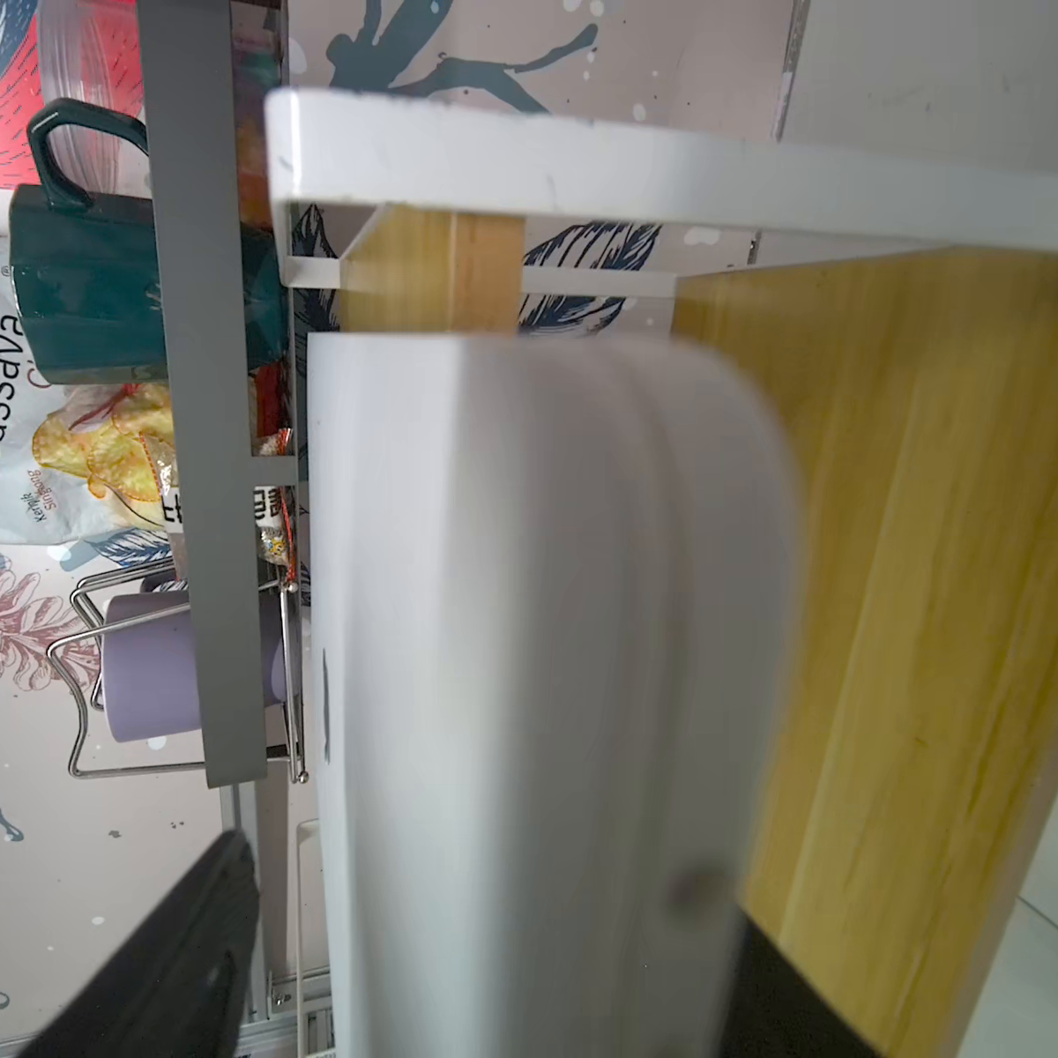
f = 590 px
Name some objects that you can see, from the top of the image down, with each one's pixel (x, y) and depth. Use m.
1. dark green mug: [86, 280], 0.259 m
2. metal wire rack: [285, 587], 0.334 m
3. purple cup: [150, 690], 0.330 m

